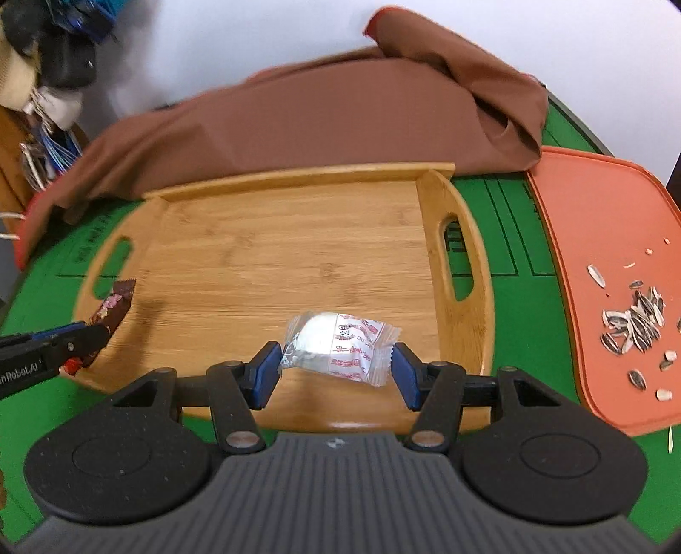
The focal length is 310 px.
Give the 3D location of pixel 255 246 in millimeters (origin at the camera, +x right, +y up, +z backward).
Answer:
(-75, 23, -286)

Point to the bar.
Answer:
[115,304]

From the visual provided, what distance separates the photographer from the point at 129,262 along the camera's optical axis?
292mm

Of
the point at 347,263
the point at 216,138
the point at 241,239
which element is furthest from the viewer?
the point at 216,138

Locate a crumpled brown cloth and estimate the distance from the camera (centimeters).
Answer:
(319, 115), 35.1 centimeters

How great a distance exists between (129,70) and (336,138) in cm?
89.0

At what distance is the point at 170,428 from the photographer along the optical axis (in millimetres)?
54

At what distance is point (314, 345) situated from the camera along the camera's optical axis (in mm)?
136

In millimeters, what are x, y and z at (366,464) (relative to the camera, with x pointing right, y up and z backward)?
(5, -35, -50)

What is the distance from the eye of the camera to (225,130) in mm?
345

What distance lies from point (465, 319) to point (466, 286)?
0.180 ft

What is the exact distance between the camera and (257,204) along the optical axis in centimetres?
32.6

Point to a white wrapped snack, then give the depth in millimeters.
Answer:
(341, 347), 135 millimeters

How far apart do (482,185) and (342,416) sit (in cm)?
28.0

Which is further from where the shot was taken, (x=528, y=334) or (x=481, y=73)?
(x=481, y=73)

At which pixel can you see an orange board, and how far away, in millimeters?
(604,222), 255 millimeters

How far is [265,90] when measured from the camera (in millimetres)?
359

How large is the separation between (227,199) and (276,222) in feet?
0.27

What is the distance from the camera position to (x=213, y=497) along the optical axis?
3.9 cm

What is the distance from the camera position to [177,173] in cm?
35.4

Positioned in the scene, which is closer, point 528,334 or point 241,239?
point 528,334
